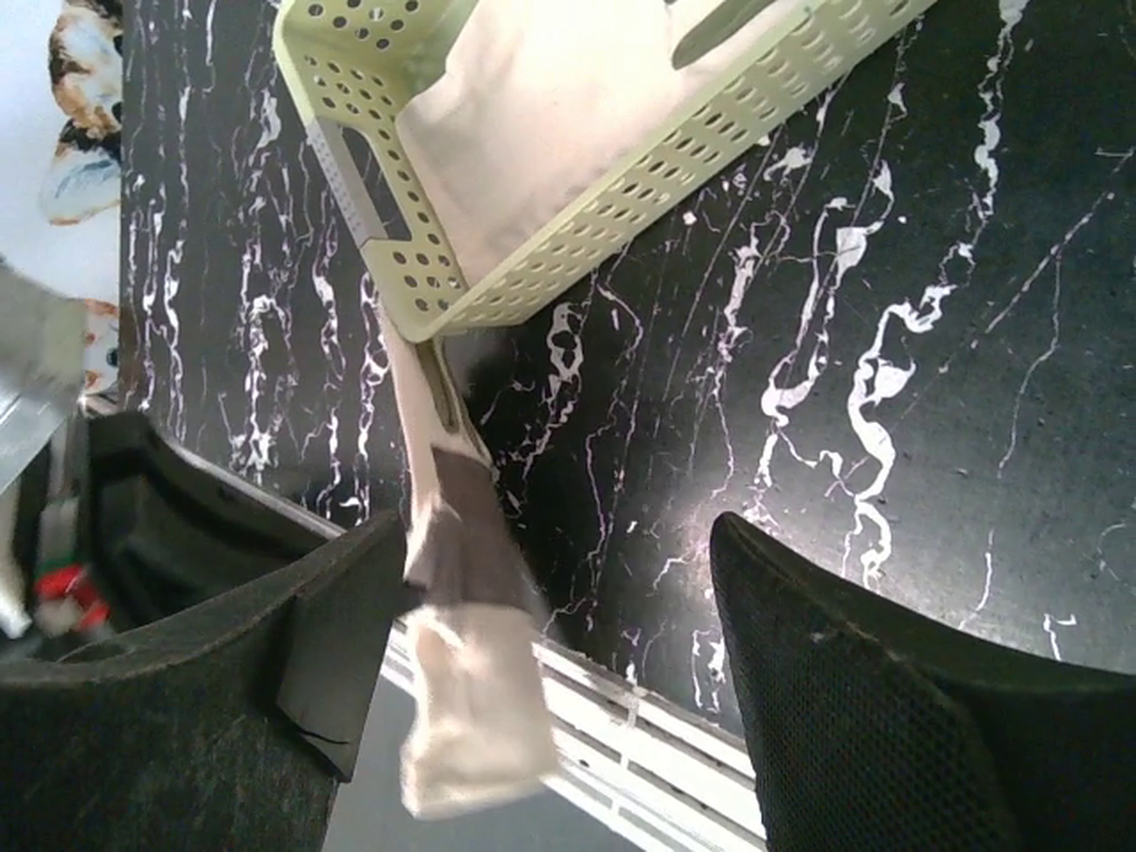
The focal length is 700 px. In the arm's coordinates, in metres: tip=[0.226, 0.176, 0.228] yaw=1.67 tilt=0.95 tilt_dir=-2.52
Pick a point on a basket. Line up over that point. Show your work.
Basket: at (357, 57)
Where the gripper would land: (825, 444)
Gap right in the image ≈ -0.268 m
Gap up in the image ≈ 0.223 m
Image right, in the arm's axes = (cos(yaw), sin(yaw)) = (cos(1.67), sin(1.67)) = (-0.099, 0.995)
Image up, in the arm's axes = (-sin(yaw), cos(yaw)) = (-0.995, -0.099)
Move = gap right × image right + gap up × image up = -0.268 × (-0.099, 0.995) + 0.223 × (-0.995, -0.099) = (-0.195, -0.289) m
Goal = tip + move = (0.226, 0.176) + (-0.195, -0.289) = (0.031, -0.113) m
Length of the move = √((-0.195)² + (-0.289)²) = 0.349 m
Lined up before the move (within 0.02 m)? 0.349 ≥ 0.02, so no
